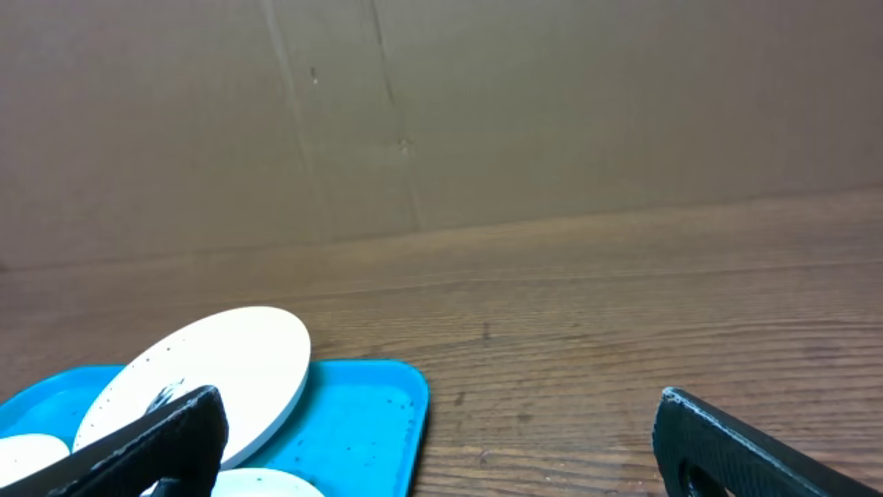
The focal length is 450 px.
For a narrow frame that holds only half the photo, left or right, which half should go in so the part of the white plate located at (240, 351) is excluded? right
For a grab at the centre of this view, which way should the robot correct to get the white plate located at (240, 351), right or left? left
